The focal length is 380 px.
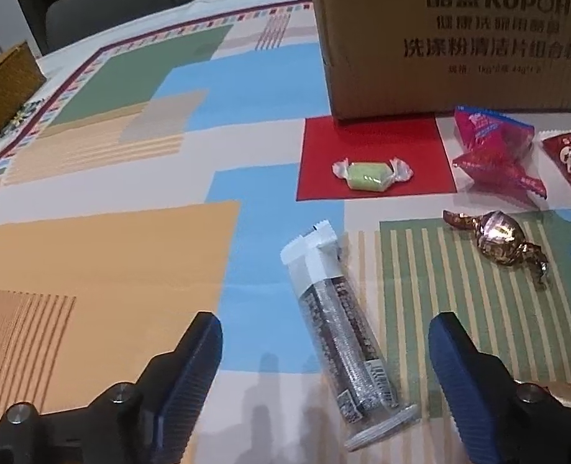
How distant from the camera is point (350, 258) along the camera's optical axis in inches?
7.64

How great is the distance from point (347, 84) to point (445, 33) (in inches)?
2.88

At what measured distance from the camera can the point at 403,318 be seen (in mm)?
166

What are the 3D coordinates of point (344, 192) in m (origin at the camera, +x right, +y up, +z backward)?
(0.035, 0.023, -0.223)

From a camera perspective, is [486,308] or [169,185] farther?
[169,185]

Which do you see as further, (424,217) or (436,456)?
(424,217)

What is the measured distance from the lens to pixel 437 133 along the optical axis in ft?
0.787

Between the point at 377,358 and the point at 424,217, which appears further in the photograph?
the point at 424,217

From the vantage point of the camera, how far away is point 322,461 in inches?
5.29

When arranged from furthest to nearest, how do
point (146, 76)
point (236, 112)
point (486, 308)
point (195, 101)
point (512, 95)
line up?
point (146, 76) > point (195, 101) > point (236, 112) > point (512, 95) > point (486, 308)

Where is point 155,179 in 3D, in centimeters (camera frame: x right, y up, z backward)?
(-9.7, 3.8, -27.2)

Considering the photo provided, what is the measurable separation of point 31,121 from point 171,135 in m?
0.313

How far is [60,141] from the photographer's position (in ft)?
1.196

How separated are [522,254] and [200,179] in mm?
208

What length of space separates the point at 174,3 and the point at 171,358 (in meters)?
0.860

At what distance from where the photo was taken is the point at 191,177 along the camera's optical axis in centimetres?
26.3

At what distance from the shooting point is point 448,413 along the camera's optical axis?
134 mm

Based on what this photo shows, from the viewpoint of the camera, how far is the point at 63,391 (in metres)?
0.176

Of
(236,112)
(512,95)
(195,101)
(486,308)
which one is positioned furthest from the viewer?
(195,101)

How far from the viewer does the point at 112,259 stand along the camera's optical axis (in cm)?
23.0

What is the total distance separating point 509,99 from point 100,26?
2.902 ft

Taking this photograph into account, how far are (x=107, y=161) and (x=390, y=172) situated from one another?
239mm

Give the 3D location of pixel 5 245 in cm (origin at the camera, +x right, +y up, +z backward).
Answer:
(-24.9, -1.4, -27.2)
